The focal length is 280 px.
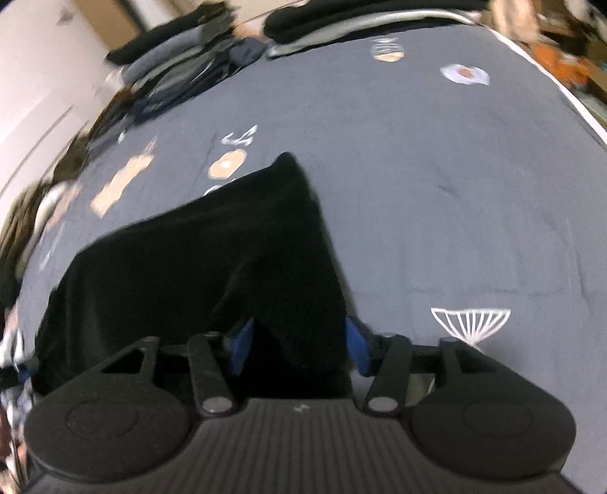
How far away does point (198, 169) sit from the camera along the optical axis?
1.342 feet

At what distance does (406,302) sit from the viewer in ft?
0.601

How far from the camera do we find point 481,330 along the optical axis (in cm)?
15.0

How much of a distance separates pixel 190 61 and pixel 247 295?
0.823 m

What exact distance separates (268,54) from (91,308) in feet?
2.288

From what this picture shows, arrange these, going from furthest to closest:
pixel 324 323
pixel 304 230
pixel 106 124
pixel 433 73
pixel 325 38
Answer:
pixel 106 124, pixel 325 38, pixel 433 73, pixel 304 230, pixel 324 323

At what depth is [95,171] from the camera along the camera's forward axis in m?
0.811

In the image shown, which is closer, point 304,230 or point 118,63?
point 304,230

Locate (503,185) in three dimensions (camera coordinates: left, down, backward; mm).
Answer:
(-178, -60, -195)

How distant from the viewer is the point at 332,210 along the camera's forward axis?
25.3cm

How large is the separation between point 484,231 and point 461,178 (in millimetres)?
60

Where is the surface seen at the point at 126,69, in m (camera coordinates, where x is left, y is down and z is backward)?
(0.550, -0.582, -0.622)

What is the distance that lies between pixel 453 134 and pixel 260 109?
1.067 feet

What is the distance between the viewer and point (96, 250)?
9.24 inches

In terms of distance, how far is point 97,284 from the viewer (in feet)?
0.690

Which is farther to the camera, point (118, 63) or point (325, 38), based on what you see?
point (118, 63)

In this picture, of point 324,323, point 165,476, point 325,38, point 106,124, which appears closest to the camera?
point 165,476

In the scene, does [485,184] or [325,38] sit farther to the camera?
[325,38]

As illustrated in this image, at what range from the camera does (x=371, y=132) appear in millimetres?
296

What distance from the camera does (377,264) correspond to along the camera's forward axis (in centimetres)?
20.7

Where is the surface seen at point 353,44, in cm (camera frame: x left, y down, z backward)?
(-11.6, -45.2, -48.0)

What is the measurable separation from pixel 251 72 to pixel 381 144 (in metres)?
0.521

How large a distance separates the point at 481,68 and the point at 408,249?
13.99 inches
